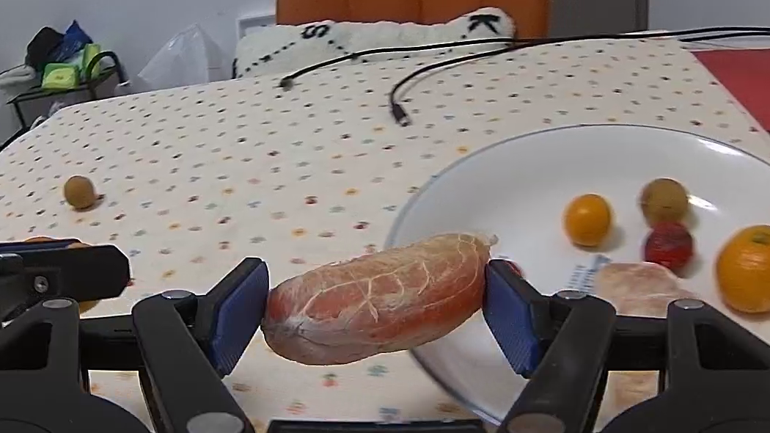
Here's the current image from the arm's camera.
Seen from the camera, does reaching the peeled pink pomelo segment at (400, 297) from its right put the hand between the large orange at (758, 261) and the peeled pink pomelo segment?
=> yes
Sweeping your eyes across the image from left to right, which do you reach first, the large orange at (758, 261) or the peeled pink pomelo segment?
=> the peeled pink pomelo segment
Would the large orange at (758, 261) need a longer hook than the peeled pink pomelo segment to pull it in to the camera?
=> yes
